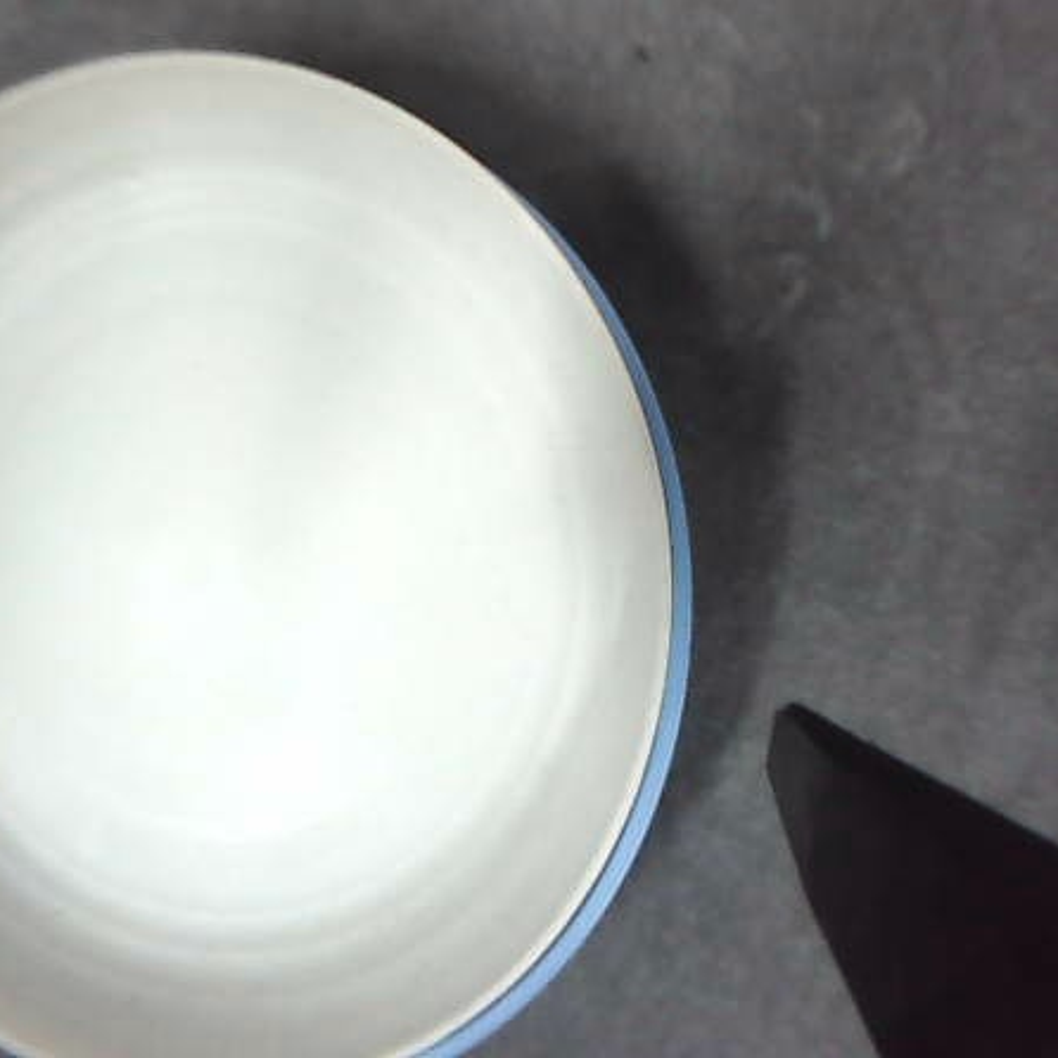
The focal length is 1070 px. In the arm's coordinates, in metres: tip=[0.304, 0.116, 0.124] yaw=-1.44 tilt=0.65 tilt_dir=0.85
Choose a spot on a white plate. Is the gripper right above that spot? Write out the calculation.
White plate: at (217, 561)
Spot straight below the gripper: (583, 689)
Error right in the picture: about -0.083 m
Error up in the picture: about 0.024 m
Picture right, in the arm's axes = (cos(yaw), sin(yaw)) = (cos(-1.44), sin(-1.44)) = (0.130, -0.991)
Picture up, in the arm's axes = (-sin(yaw), cos(yaw)) = (0.991, 0.130)
Move = error right * picture right + error up * picture up = -0.083 * (0.130, -0.991) + 0.024 * (0.991, 0.130) = (0.013, 0.085) m
New position = tip + move = (0.304, 0.116) + (0.013, 0.085) = (0.317, 0.201) m
Length of the move = sqrt(0.013^2 + 0.085^2) = 0.086 m
Lined up (within 0.02 m)? 0.086 >= 0.02, so no
